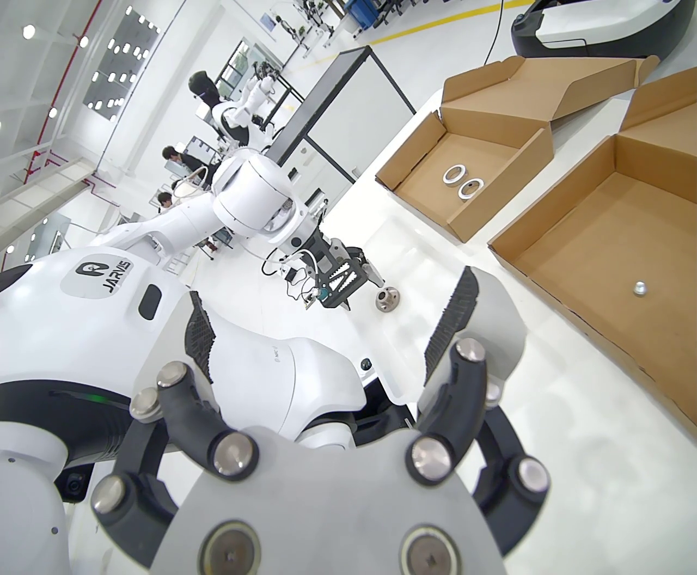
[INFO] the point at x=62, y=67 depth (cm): 397.7
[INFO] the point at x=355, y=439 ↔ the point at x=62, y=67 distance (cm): 703.9
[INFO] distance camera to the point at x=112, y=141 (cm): 491.8
